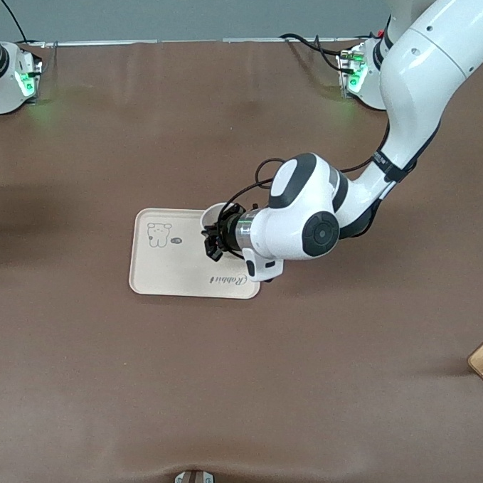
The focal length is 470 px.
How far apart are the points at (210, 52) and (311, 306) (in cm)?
77.2
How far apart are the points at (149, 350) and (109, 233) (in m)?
0.305
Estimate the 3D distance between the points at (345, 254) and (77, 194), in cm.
67.9
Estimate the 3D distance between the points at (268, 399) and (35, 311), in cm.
56.3
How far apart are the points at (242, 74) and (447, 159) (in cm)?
58.7
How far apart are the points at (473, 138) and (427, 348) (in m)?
0.591
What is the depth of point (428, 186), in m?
1.183
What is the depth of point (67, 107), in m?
1.291
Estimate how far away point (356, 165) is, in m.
1.209
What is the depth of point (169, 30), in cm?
243.2
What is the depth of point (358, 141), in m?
1.233
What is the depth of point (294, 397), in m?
1.011
